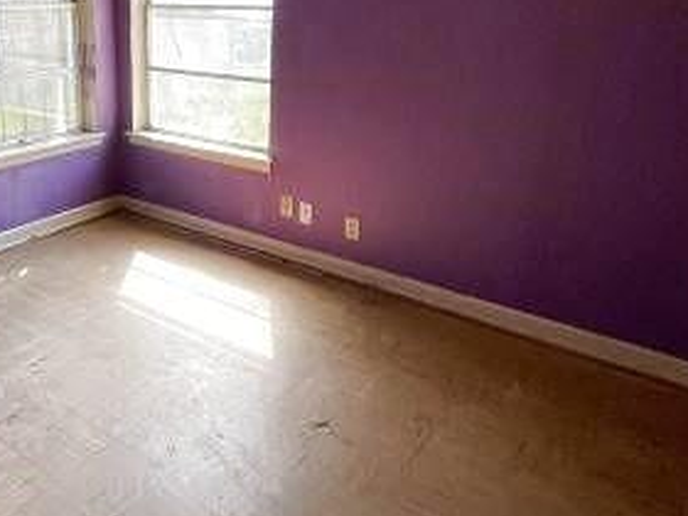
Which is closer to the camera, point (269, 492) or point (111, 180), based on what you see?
point (269, 492)

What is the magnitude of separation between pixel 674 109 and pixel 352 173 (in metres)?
1.31

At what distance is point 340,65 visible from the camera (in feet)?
9.85

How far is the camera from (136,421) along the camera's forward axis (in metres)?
2.19

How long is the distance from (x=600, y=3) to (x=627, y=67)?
10.1 inches

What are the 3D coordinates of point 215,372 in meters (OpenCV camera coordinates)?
(-0.52, 0.43, 2.51)

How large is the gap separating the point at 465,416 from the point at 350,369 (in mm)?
437

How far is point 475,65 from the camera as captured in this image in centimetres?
275

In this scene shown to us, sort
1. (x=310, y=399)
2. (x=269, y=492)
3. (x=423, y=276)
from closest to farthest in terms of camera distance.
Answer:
(x=269, y=492) → (x=310, y=399) → (x=423, y=276)

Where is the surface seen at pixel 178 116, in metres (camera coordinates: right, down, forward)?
(-1.06, -0.90, 3.78)

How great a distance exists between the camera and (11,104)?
3220mm

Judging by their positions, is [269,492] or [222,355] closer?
[269,492]

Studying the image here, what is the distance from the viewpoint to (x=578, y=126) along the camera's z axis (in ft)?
8.76

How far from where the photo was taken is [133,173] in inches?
153

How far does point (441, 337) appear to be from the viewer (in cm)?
295

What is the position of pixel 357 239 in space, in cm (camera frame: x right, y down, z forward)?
(3, -12, 329)

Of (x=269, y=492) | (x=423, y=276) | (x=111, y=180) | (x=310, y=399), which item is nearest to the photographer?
(x=269, y=492)

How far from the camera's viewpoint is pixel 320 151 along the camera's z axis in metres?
3.22

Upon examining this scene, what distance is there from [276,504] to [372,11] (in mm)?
2057

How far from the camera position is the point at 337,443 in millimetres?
2252

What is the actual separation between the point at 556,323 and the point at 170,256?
187 centimetres

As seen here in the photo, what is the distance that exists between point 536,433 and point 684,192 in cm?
102

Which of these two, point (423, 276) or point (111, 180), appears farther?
point (111, 180)
